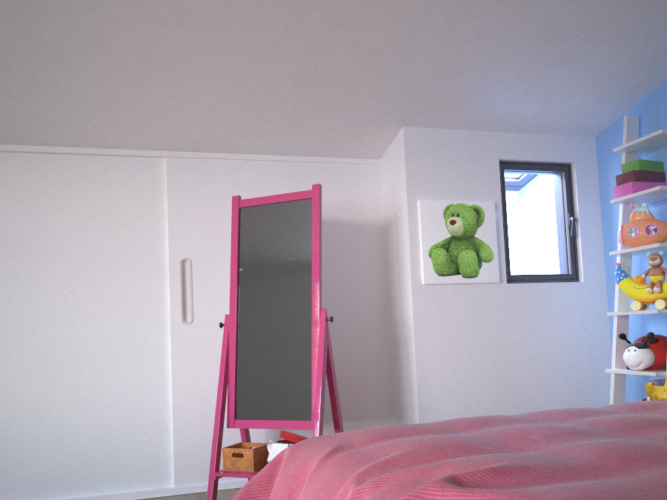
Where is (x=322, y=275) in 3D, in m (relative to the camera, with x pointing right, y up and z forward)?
(-0.06, -0.14, 3.63)

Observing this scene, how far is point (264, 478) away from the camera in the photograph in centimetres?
209

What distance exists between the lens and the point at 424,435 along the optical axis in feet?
6.47

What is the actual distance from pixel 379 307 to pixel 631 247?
4.48 ft

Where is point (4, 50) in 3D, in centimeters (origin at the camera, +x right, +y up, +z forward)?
(-127, 77, 262)

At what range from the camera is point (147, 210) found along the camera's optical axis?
343 cm

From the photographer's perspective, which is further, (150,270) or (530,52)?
(150,270)

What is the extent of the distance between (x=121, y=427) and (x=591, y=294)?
8.64 ft

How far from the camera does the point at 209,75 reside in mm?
2905

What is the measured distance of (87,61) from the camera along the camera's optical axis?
108 inches

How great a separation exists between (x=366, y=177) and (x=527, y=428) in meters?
2.15

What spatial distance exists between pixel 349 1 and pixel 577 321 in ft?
7.10

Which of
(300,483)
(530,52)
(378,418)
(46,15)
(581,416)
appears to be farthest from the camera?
(378,418)

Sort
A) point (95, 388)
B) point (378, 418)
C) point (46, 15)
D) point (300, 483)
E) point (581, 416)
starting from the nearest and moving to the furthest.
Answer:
point (300, 483) → point (581, 416) → point (46, 15) → point (95, 388) → point (378, 418)

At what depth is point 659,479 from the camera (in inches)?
49.9

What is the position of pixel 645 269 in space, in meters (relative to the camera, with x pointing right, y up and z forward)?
(1.65, -0.10, 3.43)

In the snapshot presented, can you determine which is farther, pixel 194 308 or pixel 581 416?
pixel 194 308

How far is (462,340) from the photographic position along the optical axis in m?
3.42

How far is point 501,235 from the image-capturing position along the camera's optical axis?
357cm

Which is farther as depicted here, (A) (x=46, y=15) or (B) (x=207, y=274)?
(B) (x=207, y=274)

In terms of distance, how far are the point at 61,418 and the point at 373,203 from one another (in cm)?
198

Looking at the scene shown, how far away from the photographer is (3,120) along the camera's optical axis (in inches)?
120

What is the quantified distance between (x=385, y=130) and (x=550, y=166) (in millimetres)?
1020
